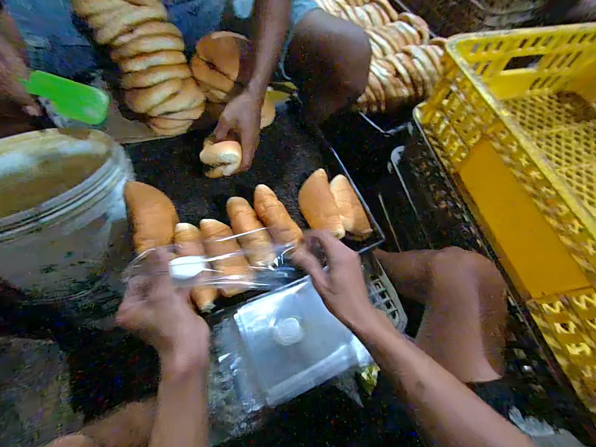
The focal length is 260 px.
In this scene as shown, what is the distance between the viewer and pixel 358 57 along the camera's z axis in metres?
0.578

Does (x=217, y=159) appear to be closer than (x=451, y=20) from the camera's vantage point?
Yes

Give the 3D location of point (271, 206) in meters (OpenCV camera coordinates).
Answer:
(-0.050, -0.032, 0.494)

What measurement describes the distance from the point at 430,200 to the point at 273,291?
1.241 feet

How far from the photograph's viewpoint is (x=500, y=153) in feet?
1.235

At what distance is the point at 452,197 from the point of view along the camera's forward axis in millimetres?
487

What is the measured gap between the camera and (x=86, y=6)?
18.42 inches

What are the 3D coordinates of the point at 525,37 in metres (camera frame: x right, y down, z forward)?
(0.418, -0.342, 0.477)

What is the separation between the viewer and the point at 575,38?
0.500 meters

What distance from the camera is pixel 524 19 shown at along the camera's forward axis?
79.5 centimetres

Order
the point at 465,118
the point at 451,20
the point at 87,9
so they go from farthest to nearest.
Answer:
the point at 451,20 > the point at 87,9 > the point at 465,118

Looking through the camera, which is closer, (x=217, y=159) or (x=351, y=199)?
(x=217, y=159)

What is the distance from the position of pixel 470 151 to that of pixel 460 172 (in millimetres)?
40

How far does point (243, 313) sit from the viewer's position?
17.72 inches

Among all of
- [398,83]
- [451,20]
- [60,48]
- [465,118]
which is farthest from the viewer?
[451,20]

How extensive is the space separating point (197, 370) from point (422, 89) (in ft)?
2.869

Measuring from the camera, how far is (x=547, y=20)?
75.8 cm

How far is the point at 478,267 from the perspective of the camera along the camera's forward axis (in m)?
0.433

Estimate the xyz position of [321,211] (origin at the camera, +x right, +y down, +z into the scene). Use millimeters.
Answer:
(46, -24, 514)

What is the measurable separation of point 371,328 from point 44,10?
801mm

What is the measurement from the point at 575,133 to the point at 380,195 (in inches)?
16.58

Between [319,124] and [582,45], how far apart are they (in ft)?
1.770

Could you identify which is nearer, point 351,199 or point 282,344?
point 282,344
